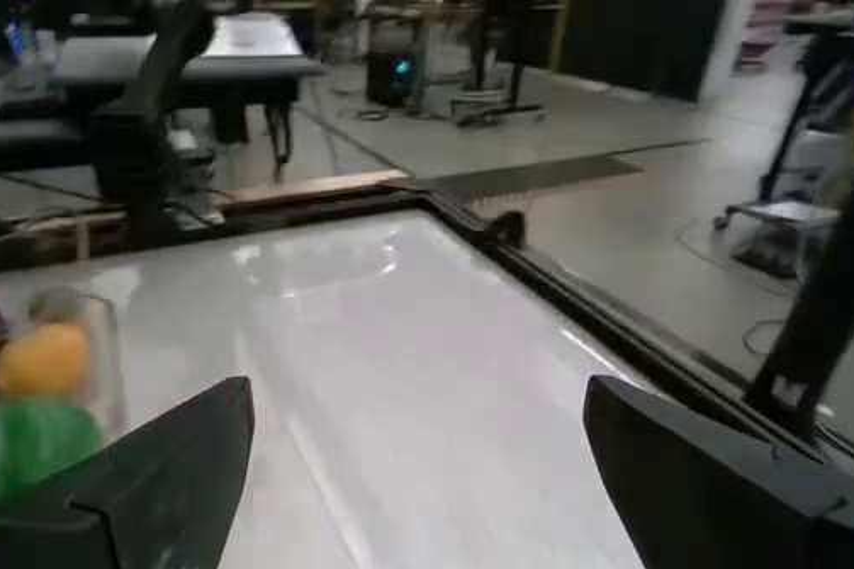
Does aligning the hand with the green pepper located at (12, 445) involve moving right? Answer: Nope.
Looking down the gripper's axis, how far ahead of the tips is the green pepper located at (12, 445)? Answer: Looks like 143 millimeters.
